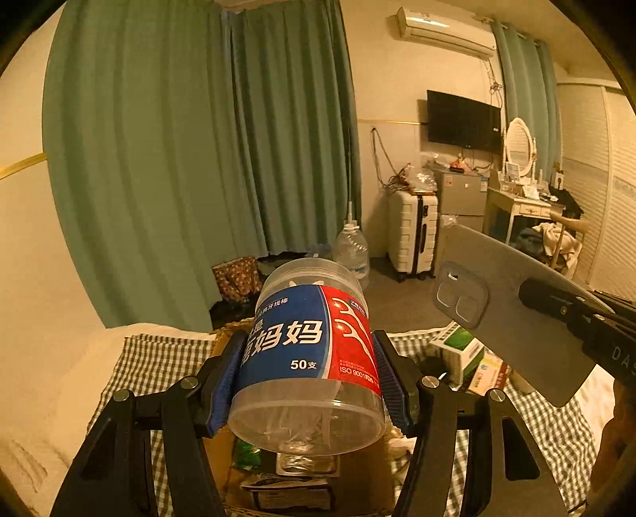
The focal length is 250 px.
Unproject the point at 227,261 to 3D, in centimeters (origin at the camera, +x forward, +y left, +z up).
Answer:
(166.6, 57.9, 5.5)

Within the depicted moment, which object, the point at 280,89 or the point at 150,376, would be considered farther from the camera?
the point at 280,89

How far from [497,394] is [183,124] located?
4.719 feet

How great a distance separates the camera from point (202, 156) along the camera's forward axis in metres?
1.240

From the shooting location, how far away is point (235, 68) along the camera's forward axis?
4.501 feet

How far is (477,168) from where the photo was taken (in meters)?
1.541

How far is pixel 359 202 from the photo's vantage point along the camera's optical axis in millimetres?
1865

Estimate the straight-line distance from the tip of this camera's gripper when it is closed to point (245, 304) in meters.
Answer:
1.435

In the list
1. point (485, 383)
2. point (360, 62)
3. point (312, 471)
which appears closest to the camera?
point (312, 471)

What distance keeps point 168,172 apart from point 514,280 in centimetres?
122.3

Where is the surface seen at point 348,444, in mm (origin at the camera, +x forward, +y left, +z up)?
(86, -17, -77)

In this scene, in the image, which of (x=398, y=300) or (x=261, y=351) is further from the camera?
(x=398, y=300)

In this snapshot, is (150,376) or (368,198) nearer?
(150,376)

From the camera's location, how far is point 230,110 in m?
1.499

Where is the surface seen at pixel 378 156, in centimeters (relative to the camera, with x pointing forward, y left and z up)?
(166.9, -52.8, 85.3)

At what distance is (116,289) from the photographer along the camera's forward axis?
67.4 centimetres

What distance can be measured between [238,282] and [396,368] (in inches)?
62.20

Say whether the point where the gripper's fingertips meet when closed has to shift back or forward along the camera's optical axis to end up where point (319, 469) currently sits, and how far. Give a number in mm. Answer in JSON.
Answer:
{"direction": "forward", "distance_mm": 129}

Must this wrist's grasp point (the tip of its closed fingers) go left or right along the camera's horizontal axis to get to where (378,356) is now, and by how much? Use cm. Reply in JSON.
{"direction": "right", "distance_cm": 3.0}

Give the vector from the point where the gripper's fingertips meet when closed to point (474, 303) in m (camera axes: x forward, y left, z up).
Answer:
(0.030, -0.131, 0.008)

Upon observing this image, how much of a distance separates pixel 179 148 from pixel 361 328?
1297 mm

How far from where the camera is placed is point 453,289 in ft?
0.593

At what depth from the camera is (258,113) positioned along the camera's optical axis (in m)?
1.609

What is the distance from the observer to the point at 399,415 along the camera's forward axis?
0.227 ft

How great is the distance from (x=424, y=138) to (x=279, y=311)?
1.972 meters

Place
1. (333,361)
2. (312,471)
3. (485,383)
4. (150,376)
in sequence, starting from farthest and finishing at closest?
(150,376) → (485,383) → (312,471) → (333,361)

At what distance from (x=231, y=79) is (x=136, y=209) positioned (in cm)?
140.9
